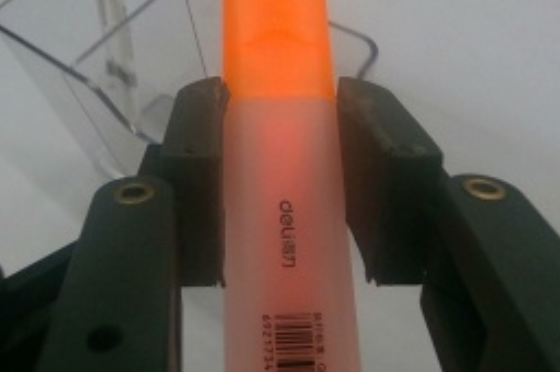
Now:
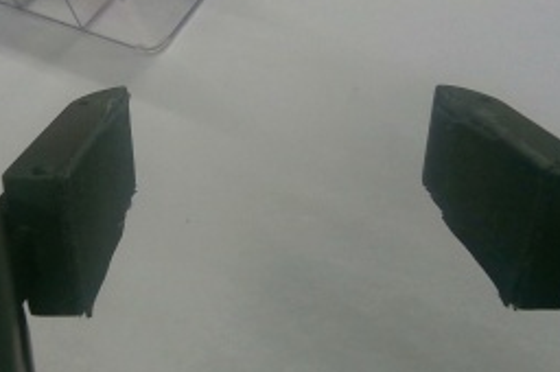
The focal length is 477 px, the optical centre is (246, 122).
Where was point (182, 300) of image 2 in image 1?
out of view
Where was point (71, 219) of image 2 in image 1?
on the gripper
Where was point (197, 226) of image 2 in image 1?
out of view
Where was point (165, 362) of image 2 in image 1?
out of view
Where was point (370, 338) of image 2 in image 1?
out of view
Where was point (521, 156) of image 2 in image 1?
on the gripper
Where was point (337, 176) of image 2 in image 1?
out of view
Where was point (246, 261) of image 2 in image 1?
out of view
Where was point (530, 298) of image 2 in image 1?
on the gripper
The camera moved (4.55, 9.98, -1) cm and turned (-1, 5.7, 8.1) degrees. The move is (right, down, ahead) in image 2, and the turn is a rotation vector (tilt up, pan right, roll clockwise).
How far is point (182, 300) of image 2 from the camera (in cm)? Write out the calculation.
In image 1: out of view, so can't triangulate
Depth by eye ≈ 15.1 cm
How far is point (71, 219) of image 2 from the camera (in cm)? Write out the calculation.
In image 1: it moves with the camera, so can't triangulate
Depth by eye ≈ 7.1 cm
